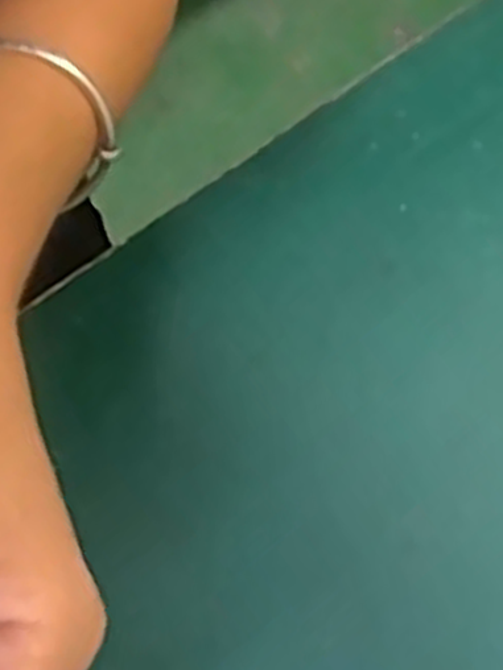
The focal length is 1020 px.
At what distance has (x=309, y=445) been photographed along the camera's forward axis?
341 mm

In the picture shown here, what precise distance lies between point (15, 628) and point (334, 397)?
0.172 meters

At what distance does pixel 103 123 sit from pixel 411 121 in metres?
0.139

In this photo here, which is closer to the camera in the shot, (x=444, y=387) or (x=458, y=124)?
(x=444, y=387)

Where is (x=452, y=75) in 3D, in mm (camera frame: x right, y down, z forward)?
(80, -103, 395)

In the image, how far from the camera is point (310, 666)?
32.1 centimetres

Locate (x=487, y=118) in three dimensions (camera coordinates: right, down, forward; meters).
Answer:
(0.092, -0.085, 0.390)

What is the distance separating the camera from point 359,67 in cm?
125.0

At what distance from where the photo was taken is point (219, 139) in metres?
1.279

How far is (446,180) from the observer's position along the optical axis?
0.379 m

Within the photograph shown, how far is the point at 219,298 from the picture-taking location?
355mm

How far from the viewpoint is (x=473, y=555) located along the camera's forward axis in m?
0.327

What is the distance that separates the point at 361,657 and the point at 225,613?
4.3cm

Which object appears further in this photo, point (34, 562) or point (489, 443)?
point (489, 443)

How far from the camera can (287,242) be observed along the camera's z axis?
0.365m

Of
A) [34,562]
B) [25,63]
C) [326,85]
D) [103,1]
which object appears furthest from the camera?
[326,85]

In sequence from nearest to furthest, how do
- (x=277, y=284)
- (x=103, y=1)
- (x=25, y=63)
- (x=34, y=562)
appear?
(x=34, y=562), (x=25, y=63), (x=103, y=1), (x=277, y=284)

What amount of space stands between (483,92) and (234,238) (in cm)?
11.9

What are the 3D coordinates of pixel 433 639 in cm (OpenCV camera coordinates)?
(5.6, 9.2, 32.1)

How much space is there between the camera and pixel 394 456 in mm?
339

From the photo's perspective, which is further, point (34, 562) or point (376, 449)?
point (376, 449)

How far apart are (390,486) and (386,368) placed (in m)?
0.039

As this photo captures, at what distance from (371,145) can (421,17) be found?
0.970 metres
